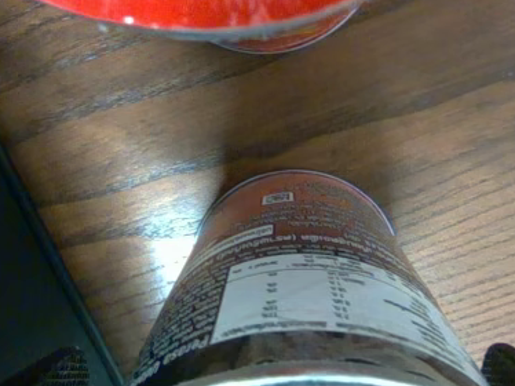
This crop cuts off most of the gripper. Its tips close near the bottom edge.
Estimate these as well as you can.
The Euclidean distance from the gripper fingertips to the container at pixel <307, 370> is 0.05 meters.
